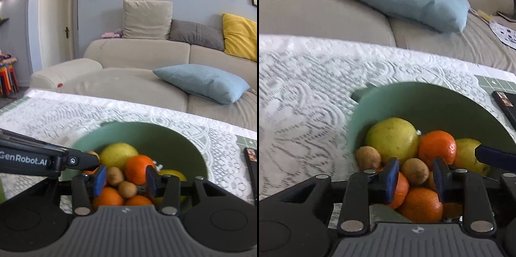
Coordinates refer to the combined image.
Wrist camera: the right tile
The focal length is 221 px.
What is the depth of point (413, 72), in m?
0.46
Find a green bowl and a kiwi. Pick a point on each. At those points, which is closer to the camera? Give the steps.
Green bowl: at (434, 104), depth ≈ 29.3 cm
Kiwi: at (415, 171), depth ≈ 20.6 cm
Comparison: 20.6 < 29.3
Answer: kiwi
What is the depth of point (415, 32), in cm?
65.0
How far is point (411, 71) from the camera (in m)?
0.46
